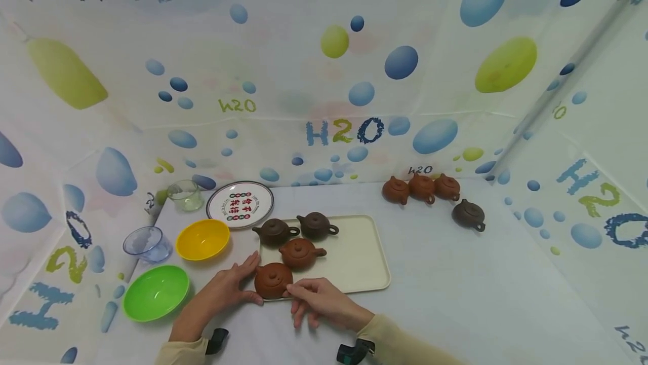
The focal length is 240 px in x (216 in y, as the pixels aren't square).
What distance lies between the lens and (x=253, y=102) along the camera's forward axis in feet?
1.731

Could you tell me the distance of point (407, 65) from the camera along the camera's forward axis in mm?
500

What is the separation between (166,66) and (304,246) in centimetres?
47.3

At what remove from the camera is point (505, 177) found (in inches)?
29.03

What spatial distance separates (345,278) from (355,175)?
334mm

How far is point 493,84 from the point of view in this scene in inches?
21.75

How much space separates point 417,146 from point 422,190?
0.146 meters

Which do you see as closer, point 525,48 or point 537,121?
point 525,48

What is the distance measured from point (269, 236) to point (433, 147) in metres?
0.526

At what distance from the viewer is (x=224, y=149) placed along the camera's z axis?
24.36 inches

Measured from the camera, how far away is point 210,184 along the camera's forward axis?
2.317 ft

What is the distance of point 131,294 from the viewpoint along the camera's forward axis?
18.88 inches

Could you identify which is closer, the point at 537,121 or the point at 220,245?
the point at 220,245

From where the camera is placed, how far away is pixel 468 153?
72.9 centimetres

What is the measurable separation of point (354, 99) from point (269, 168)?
31.4 cm

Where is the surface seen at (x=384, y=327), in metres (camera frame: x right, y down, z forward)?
(0.090, 0.272, 0.408)

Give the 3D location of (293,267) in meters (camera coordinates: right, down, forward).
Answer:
(-0.083, 0.213, 0.543)

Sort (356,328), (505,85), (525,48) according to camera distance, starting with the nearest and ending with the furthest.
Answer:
(356,328)
(525,48)
(505,85)

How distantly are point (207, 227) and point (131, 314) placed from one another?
21.5 cm

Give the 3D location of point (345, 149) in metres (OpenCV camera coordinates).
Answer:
(0.040, -0.099, 0.663)

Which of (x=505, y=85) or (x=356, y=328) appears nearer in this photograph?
(x=356, y=328)

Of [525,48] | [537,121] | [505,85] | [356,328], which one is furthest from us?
[537,121]

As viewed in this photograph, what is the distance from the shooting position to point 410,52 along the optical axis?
0.480 metres
